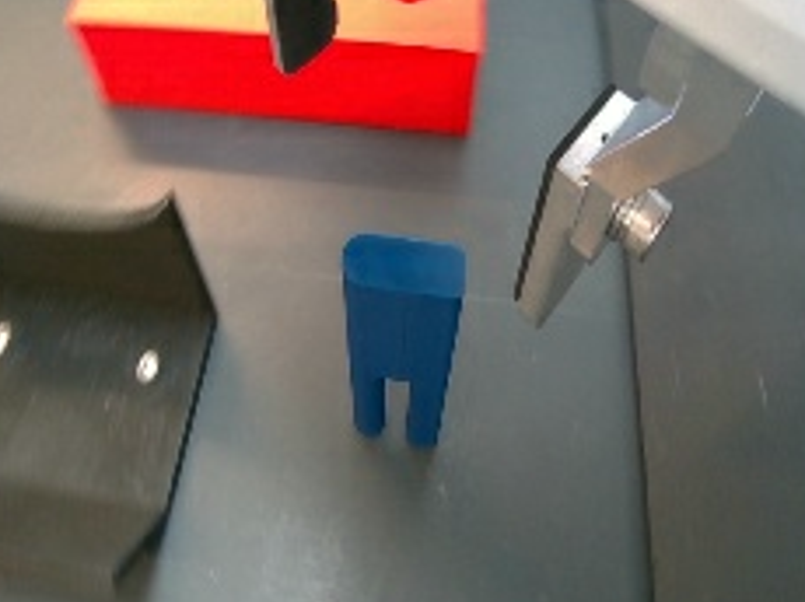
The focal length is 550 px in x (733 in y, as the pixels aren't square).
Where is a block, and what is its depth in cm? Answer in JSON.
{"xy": [404, 299], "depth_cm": 17.2}
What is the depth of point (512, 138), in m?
0.331
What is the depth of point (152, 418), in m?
0.249
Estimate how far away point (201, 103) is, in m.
0.334
